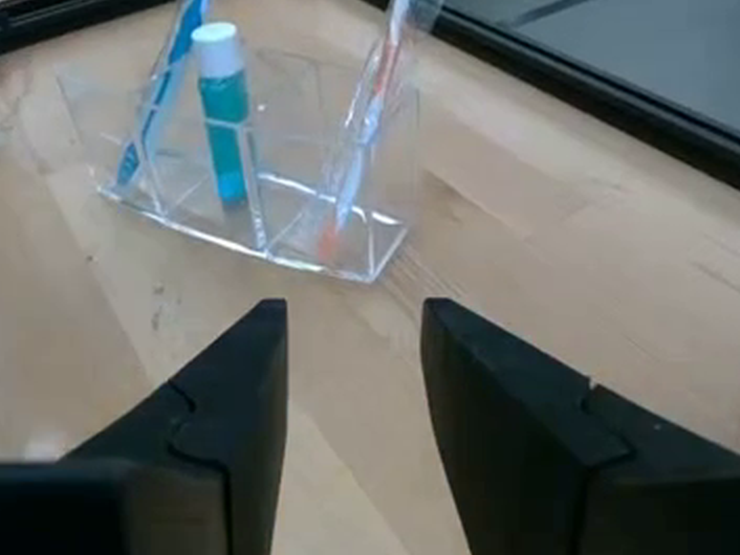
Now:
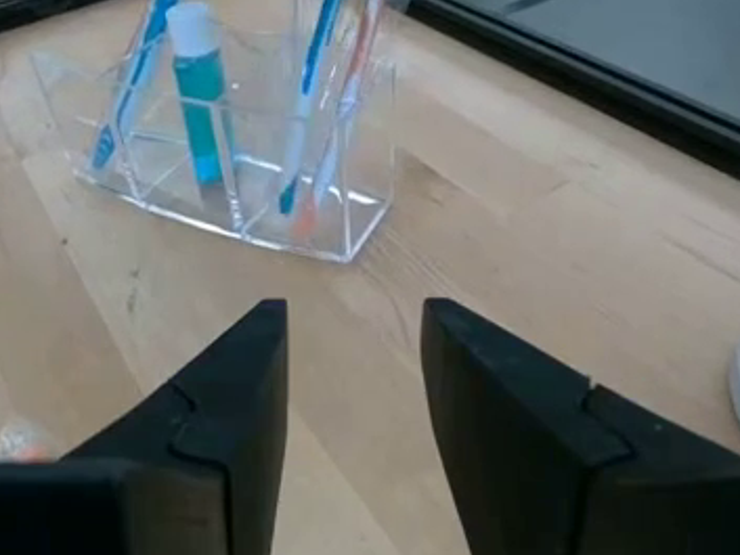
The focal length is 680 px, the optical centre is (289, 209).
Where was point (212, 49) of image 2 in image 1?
[237, 69]
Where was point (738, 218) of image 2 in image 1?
out of view
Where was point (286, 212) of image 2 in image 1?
[309, 231]
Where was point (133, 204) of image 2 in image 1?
[156, 221]
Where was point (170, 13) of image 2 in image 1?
[196, 34]
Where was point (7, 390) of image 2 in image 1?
[34, 408]
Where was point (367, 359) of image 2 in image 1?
[391, 380]
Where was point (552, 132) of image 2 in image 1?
[573, 152]
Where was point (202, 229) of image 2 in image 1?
[225, 247]
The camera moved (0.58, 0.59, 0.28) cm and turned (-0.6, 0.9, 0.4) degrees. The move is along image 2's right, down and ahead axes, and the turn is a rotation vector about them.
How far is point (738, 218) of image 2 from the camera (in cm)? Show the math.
Same point in image 1: out of view, so can't triangulate
Depth by eye ~ 31.8 cm
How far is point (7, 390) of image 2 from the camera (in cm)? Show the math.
Same point in image 1: (34, 408)
Lens distortion: small
Without the rotation = (34, 408) rotated by (0.6, -0.9, -0.4) degrees = (24, 403)
Parallax in x = 24 - 7 = 17 px
Pixels from centre = 24 - 289 = -265 px
Depth = (focal length * move right - pixels from centre * move ahead) / parallax = (680 * 0.58 - (-265) * 0.28) / 17 = (394.4 - (-74.2)) / 17 = 468.6 / 17 = 27.6 cm
